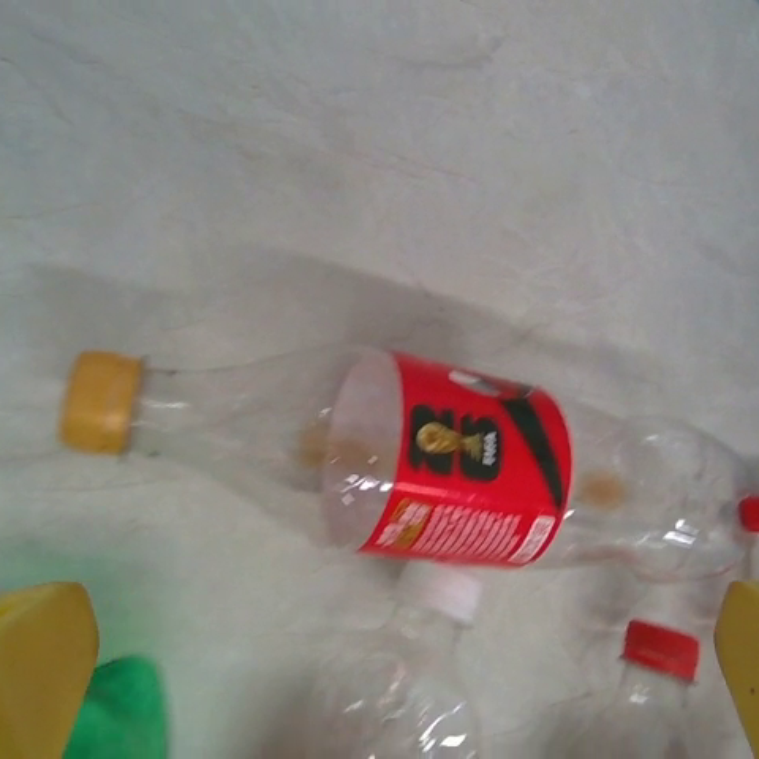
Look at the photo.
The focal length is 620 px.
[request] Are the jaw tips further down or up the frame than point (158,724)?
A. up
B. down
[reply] A
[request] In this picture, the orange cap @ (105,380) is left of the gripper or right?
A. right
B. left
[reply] B
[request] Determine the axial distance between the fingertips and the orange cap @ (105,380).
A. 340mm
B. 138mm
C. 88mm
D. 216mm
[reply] C
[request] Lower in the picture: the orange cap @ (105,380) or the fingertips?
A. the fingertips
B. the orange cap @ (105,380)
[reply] A
